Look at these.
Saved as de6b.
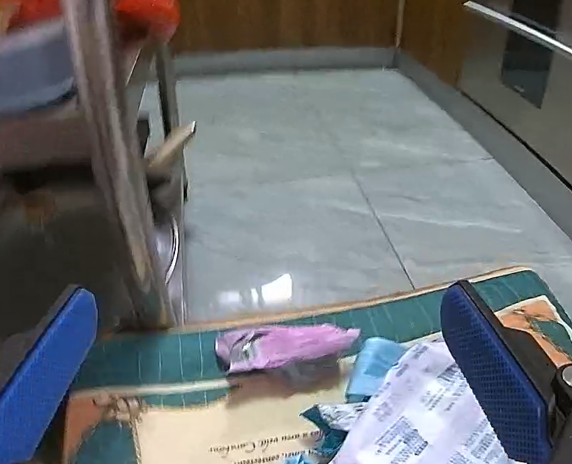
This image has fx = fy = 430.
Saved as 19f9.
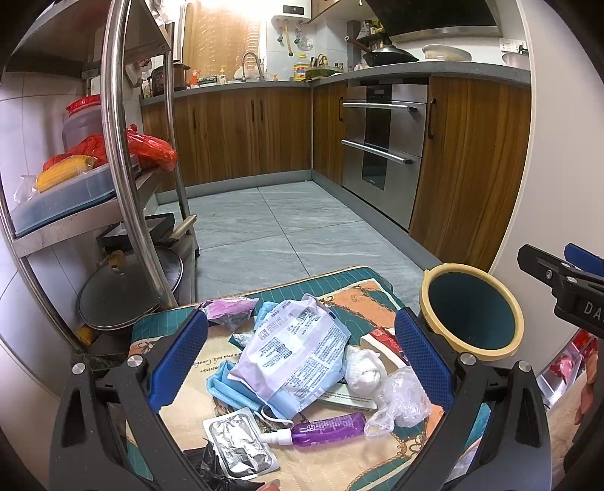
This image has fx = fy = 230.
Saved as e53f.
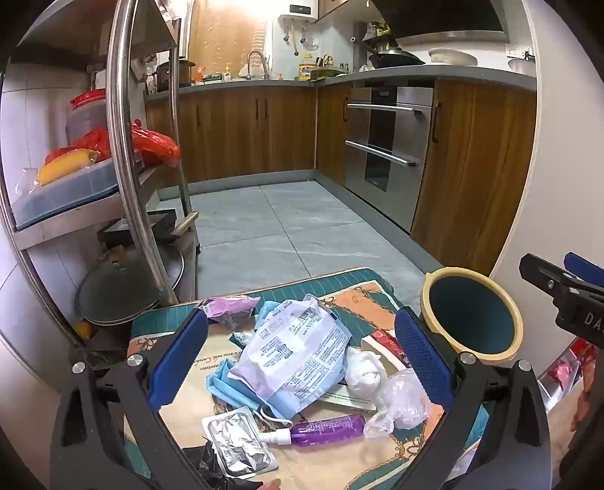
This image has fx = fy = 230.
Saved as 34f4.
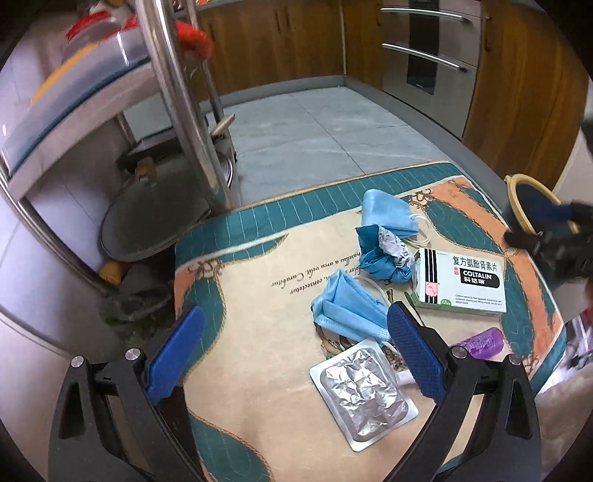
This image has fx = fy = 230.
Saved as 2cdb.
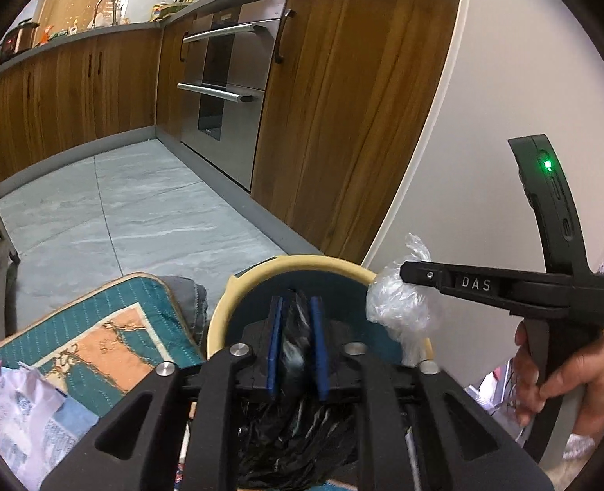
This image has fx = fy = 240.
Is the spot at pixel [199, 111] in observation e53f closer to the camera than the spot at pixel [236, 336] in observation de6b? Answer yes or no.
No

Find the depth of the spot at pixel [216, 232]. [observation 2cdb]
Approx. 71.5 cm

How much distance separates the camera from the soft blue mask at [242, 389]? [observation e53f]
Approx. 25.1 cm

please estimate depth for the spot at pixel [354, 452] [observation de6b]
Approx. 26.0 cm

